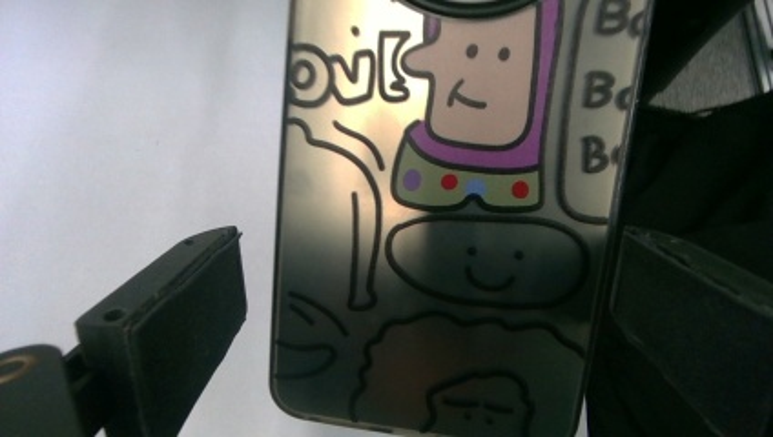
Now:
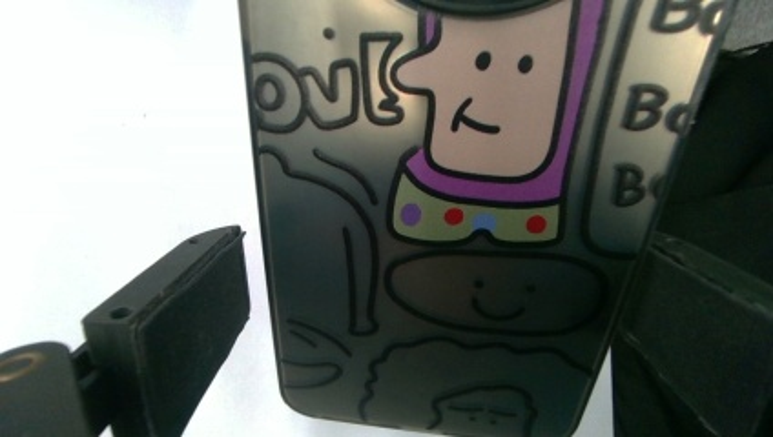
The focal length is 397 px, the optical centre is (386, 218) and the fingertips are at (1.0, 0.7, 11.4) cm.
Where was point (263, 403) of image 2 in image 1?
[257, 404]
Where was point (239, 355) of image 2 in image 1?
[236, 353]
